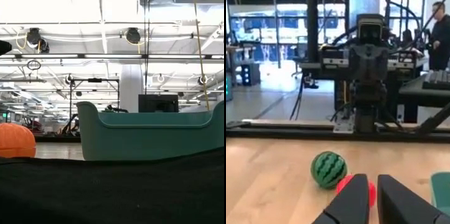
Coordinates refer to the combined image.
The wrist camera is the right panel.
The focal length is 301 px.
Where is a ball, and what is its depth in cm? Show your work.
Pixel: (329, 168)
Edges: (316, 181), (340, 156)
Size in the image = sqrt((340 - 316)^2 + (181 - 156)^2) = 35 px
True size ≈ 5.9 cm
Depth = focal length * true size / size in the image = 301 * 5.9 / 35 = 50.7 cm
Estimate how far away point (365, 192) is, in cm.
8.9
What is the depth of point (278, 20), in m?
5.065
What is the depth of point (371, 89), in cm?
72.1
